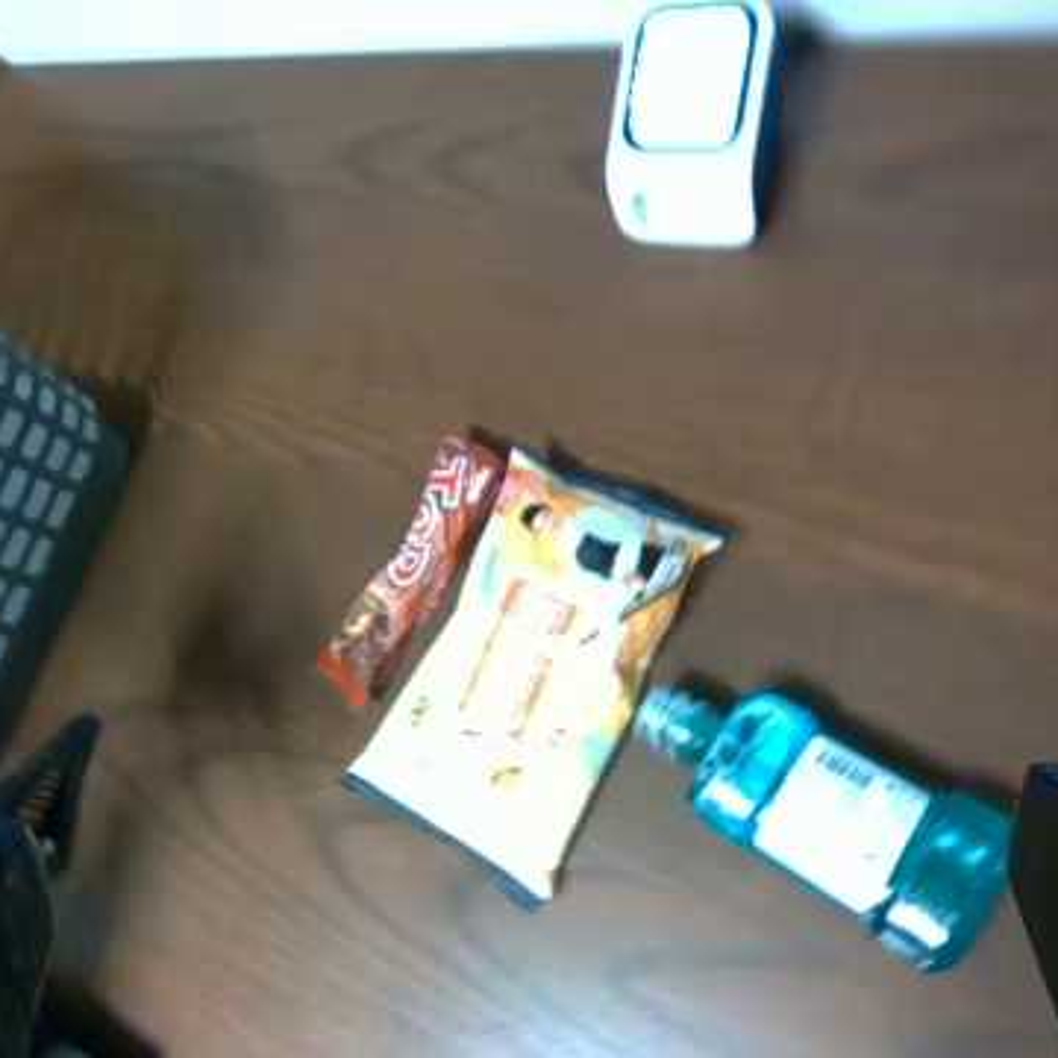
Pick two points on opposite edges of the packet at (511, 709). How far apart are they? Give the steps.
True size ≈ 21.3 cm
Opposite edges: (449, 835), (622, 488)
Size in the image = √((622 - 449)² + (835 - 488)²) = 388 px
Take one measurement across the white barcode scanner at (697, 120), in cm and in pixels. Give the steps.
True size ≈ 8.8 cm
Opposite edges: (617, 113), (763, 127)
Size in the image = √((763 - 617)² + (127 - 113)²) = 147 px
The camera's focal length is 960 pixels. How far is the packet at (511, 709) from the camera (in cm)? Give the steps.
Distance from the camera = focal length × true size / size in the image = 960 × 21.3 / 388 = 52.7 cm
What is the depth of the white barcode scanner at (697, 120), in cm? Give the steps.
Distance from the camera = focal length × true size / size in the image = 960 × 8.8 / 147 = 57.5 cm
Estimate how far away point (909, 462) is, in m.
0.511
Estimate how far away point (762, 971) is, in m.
0.458
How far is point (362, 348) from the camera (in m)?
0.682
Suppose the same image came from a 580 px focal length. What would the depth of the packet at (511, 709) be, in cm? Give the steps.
Distance from the camera = focal length × true size / size in the image = 580 × 21.3 / 388 = 31.8 cm
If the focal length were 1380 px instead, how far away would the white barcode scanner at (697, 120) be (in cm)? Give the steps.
Distance from the camera = focal length × true size / size in the image = 1380 × 8.8 / 147 = 82.6 cm
